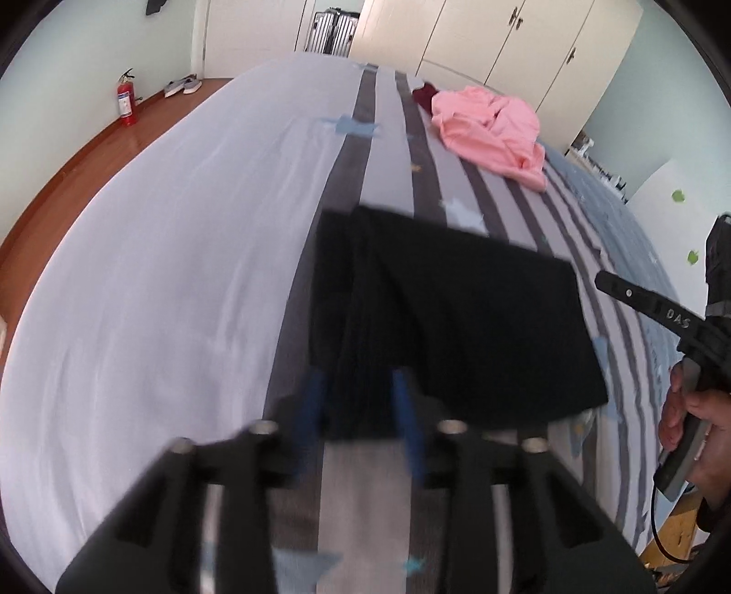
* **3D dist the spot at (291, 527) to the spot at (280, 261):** 7.8 inches
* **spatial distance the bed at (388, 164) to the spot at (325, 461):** 14.0 inches
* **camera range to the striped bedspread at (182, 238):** 8.4 inches
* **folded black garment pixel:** (457, 315)
